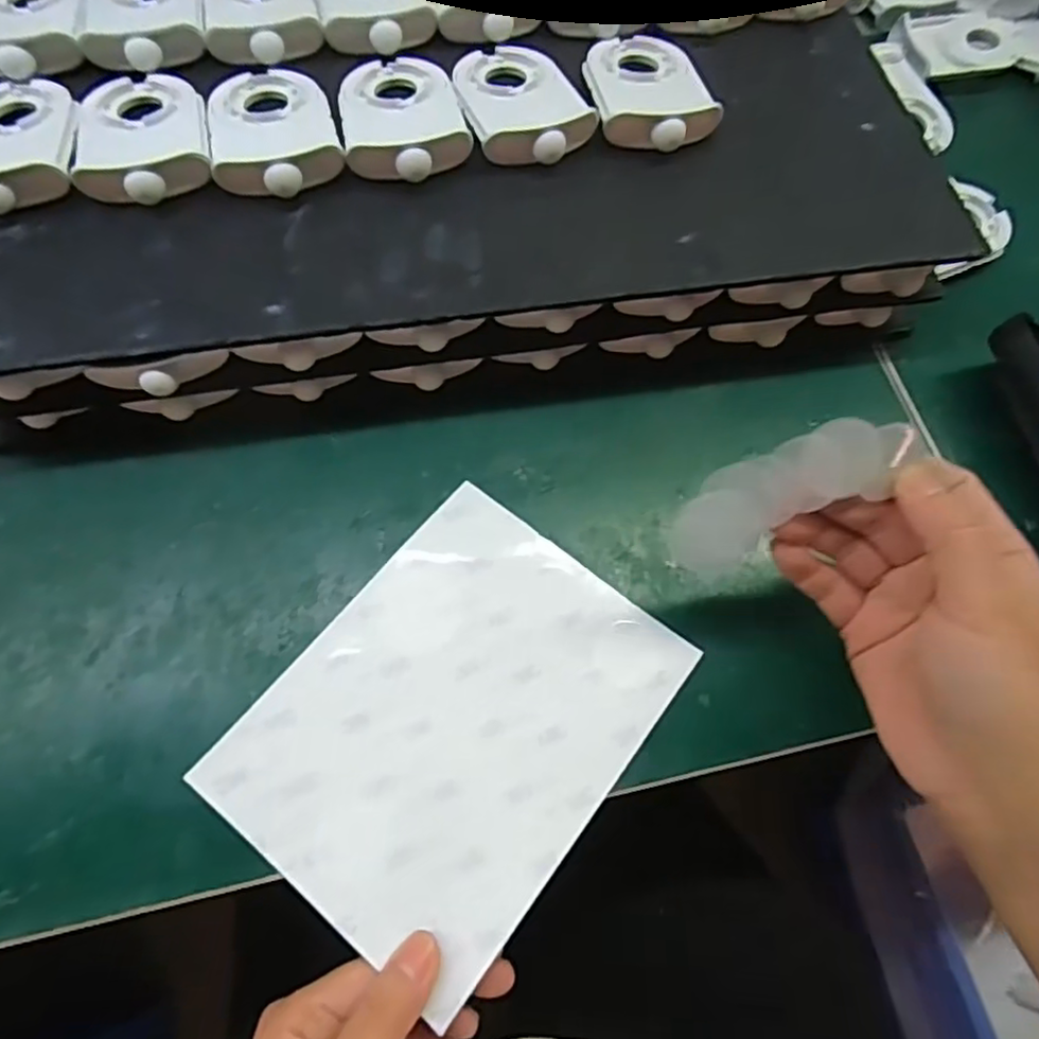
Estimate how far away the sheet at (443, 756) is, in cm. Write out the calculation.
Endpoints: (614, 588), (310, 906)
Actual size ~ 18.6 cm
Size in pixels = sqrt((614 - 310)**2 + (906 - 588)**2) = 440 px
Focal length ~ 680 px
Distance = focal length * actual size / size in pixels = 680 * 18.6 / 440 = 28.7 cm
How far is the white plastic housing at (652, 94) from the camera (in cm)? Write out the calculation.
Endpoints: (594, 103), (720, 103)
Actual size ~ 6.5 cm
Size in pixels = 720 - 594 = 126 px
Distance = focal length * actual size / size in pixels = 680 * 6.5 / 126 = 35.1 cm
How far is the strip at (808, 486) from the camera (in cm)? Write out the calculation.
Endpoints: (668, 549), (917, 430)
Actual size ~ 10.3 cm
Size in pixels = sqrt((917 - 668)**2 + (549 - 430)**2) = 276 px
Distance = focal length * actual size / size in pixels = 680 * 10.3 / 276 = 25.4 cm
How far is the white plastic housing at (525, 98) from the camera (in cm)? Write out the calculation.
Endpoints: (462, 109), (596, 109)
Actual size ~ 6.7 cm
Size in pixels = 596 - 462 = 134 px
Distance = focal length * actual size / size in pixels = 680 * 6.7 / 134 = 34.0 cm
